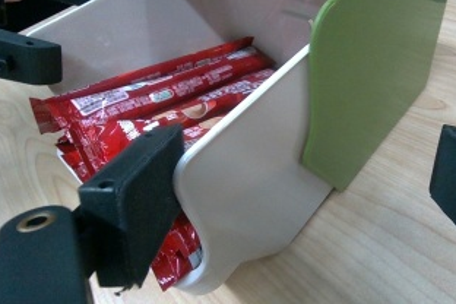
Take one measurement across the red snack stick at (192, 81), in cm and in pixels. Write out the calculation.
Actual span ≈ 12.6 cm
Edges: (56, 121), (270, 60)
Span in the image = sqrt((270 - 56)^2 + (121 - 60)^2) = 223 px
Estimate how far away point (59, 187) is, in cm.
24.0
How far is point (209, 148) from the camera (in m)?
0.09
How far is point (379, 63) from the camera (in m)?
0.15
